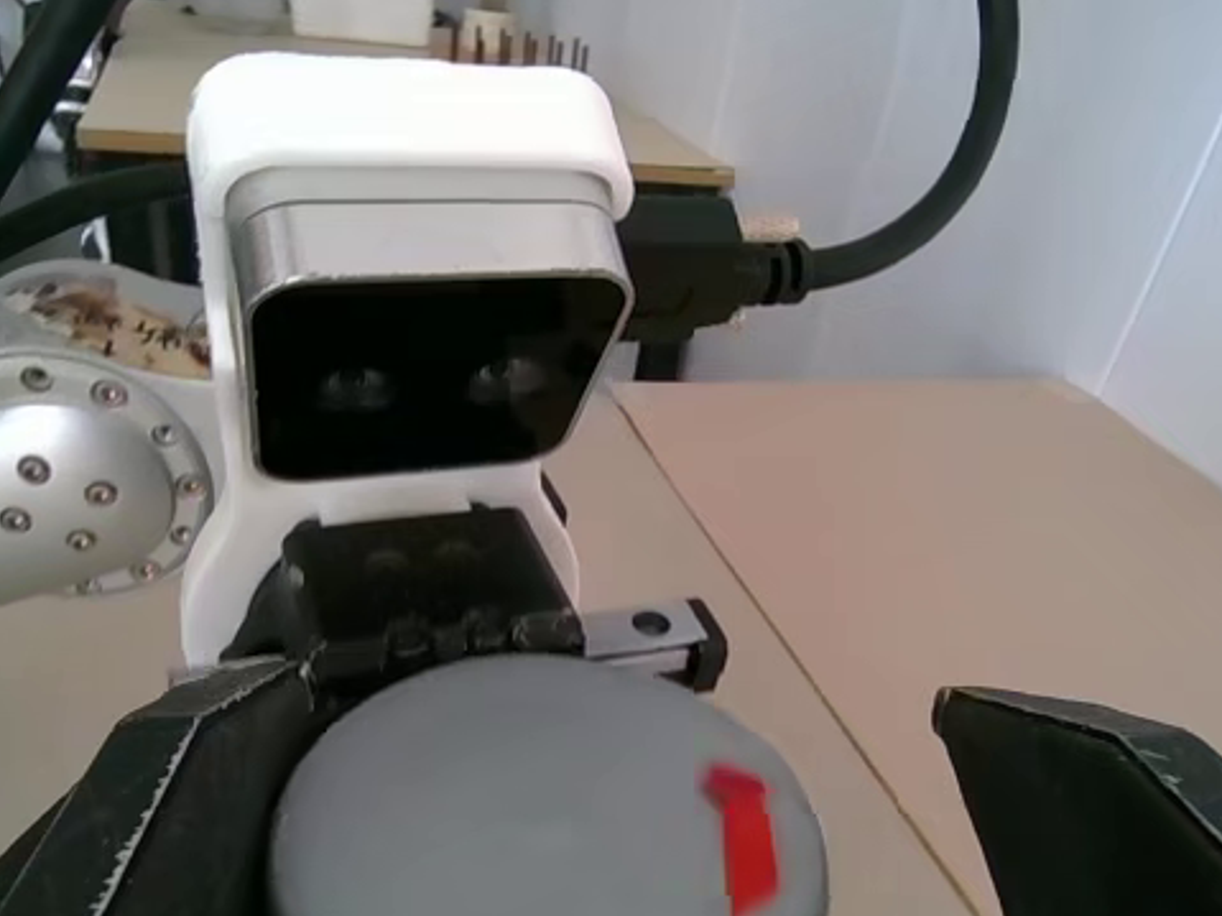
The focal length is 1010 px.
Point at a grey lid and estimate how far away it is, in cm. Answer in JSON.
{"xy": [501, 901], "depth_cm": 7.9}
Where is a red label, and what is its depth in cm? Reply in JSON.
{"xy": [733, 789], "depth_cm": 9.1}
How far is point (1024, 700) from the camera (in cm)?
9.0
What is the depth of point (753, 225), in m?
0.140
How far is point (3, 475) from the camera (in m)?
0.187
